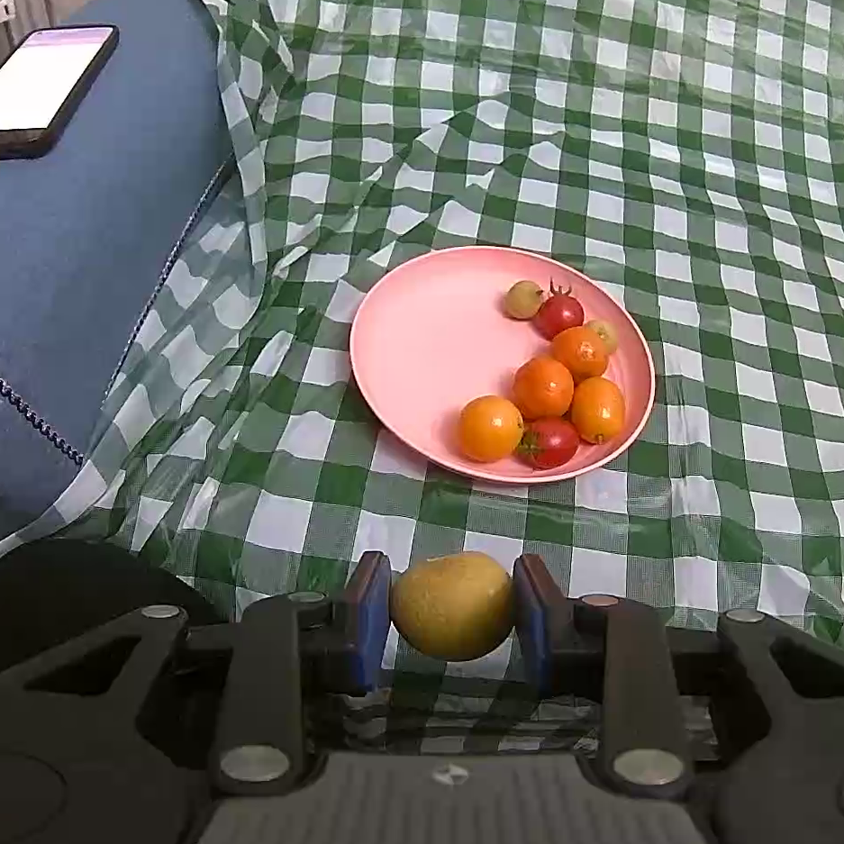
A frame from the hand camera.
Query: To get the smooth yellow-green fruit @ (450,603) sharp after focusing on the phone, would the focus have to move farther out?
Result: No.
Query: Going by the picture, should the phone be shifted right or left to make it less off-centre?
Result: Right.
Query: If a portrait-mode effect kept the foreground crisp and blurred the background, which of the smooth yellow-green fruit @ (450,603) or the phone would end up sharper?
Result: The smooth yellow-green fruit.
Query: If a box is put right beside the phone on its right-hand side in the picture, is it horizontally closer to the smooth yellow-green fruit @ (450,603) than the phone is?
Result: Yes.
